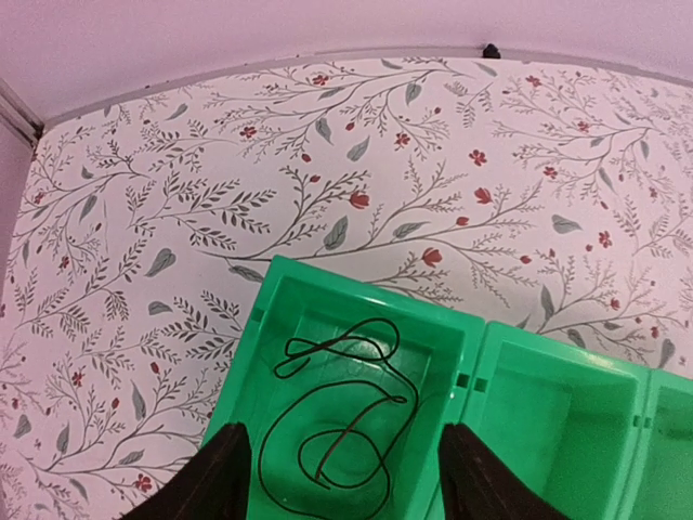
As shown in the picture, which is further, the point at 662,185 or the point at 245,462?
the point at 662,185

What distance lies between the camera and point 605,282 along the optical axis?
26.7 cm

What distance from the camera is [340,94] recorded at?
0.34 m

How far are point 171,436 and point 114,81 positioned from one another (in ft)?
1.31

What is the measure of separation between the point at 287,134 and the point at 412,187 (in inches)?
4.85

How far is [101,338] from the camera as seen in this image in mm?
263

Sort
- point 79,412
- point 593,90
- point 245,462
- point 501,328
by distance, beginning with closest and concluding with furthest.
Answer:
1. point 245,462
2. point 501,328
3. point 79,412
4. point 593,90

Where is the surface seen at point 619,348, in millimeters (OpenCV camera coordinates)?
(234, 79, 246)

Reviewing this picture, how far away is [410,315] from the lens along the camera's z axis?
0.19 metres

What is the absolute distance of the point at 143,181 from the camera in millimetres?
313

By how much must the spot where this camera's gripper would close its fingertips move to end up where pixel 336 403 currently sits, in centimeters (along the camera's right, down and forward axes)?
(-0.5, 5.1, 14.9)

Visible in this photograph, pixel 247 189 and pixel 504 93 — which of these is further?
pixel 504 93

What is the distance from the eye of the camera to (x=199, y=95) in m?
0.35

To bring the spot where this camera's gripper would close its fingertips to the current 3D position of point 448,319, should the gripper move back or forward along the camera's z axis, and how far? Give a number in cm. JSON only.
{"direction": "forward", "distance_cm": 9.0}

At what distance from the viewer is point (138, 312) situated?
0.27 metres

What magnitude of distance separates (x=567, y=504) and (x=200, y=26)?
1.734 feet

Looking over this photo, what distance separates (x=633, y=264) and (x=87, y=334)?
49.7 cm

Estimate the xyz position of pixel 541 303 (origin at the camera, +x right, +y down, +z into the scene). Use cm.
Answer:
(15.8, 3.8, 26.3)

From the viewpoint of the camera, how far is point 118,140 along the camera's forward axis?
334 mm

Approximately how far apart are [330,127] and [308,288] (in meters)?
0.18

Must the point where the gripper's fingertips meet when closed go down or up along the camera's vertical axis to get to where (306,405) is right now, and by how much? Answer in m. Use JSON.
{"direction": "down", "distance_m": 0.053}

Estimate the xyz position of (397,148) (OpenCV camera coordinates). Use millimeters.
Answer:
(48, -94, 314)

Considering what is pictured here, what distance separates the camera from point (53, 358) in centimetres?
25.7

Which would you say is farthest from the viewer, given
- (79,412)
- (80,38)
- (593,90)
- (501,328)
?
(593,90)

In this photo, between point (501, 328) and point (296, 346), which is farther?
point (296, 346)

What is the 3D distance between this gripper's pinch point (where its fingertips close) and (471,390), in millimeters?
102

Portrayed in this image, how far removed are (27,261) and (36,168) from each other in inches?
4.94
